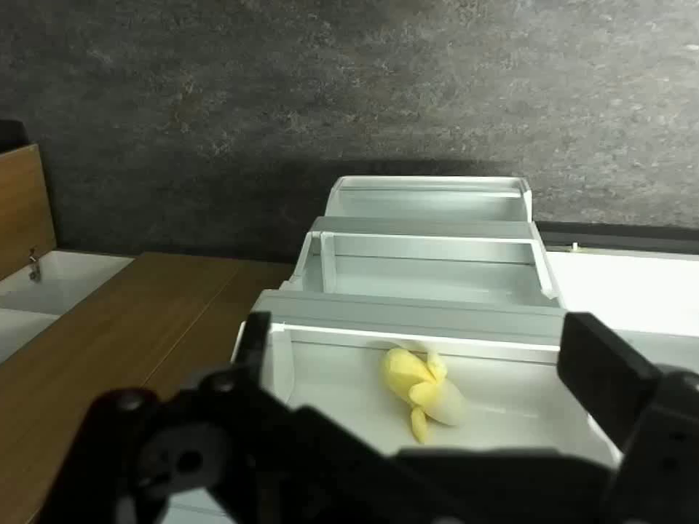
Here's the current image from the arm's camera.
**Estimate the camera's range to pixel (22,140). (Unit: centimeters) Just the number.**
175.6

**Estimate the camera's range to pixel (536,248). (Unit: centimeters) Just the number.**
91.0

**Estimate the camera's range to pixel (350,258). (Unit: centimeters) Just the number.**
106.8

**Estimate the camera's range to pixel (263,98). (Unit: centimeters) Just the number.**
155.1

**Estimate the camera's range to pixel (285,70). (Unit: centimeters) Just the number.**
150.5

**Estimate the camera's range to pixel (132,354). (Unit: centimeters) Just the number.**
121.5

